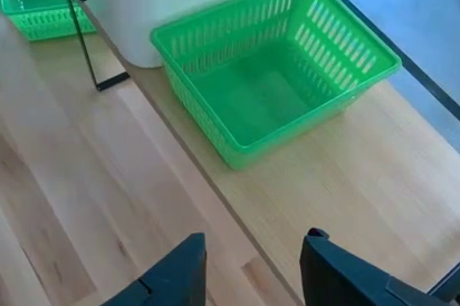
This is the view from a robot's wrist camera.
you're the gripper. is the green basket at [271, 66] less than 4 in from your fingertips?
No.

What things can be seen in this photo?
green plastic baskets, wooden surfaces, a white object, a thin black bracket, dark gripper fingers

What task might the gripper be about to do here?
possibly picking from or placing into a container

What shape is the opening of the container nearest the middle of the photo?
It is roughly rectangular with rounded corners.

